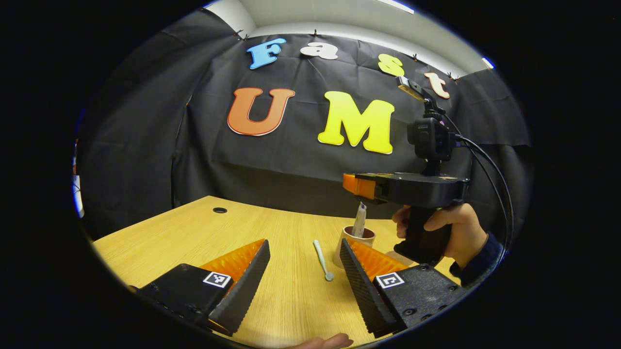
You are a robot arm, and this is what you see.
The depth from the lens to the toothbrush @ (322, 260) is 30.1 cm.
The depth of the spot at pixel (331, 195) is 64.9 cm.
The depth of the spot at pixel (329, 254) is 34.0 cm.
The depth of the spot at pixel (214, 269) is 7.5 cm.
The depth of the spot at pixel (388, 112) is 63.5 cm.
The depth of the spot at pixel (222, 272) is 7.5 cm.
